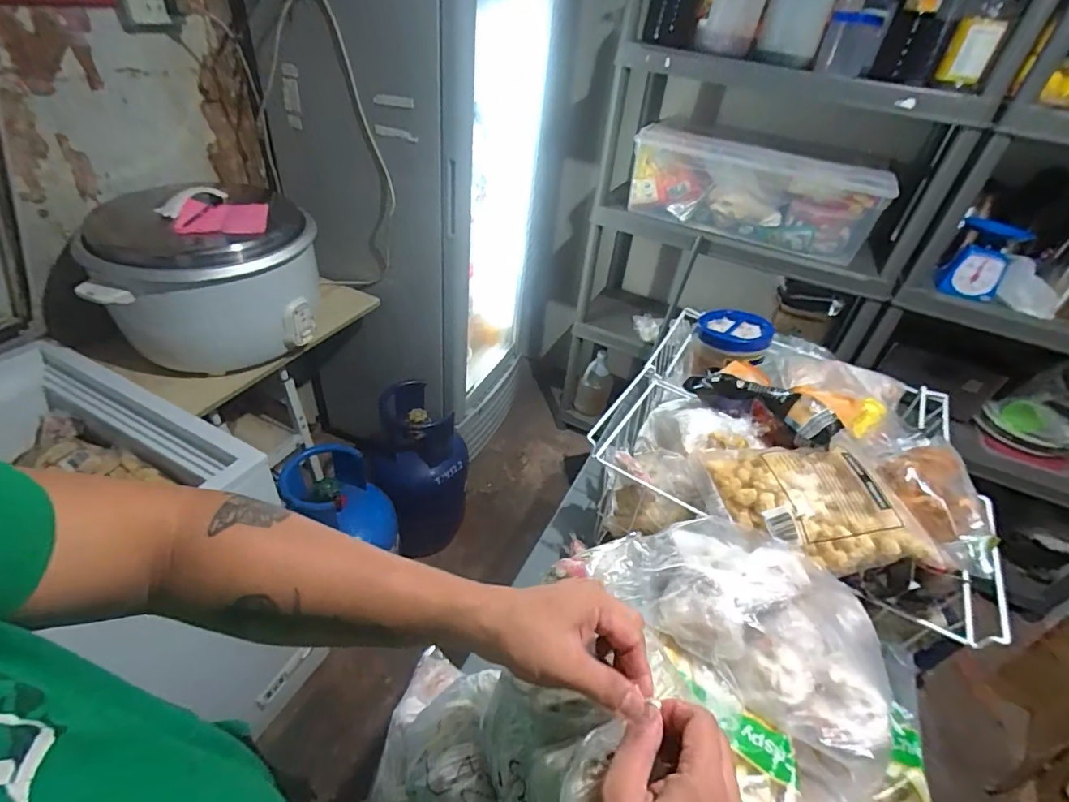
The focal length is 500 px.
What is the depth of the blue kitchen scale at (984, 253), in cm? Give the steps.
Endpoints: (1002, 222), (963, 298)
Real size ≈ 21.3 cm
Apparent size = √((1002 - 963)² + (298 - 222)²) = 85 px
Distance = focal length × real size / apparent size = 500 × 21.3 / 85 = 125.3 cm
